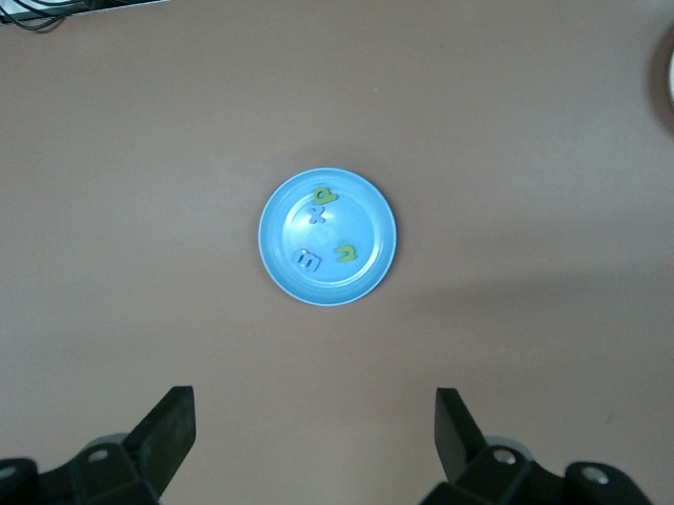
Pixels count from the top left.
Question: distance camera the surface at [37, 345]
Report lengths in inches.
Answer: 26.4 in

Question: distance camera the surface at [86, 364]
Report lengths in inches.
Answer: 26.3 in

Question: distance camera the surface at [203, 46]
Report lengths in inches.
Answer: 23.7 in

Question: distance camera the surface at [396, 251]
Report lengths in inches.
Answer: 24.0 in

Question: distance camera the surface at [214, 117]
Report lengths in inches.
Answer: 24.0 in

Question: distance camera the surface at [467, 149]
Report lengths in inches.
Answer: 23.1 in

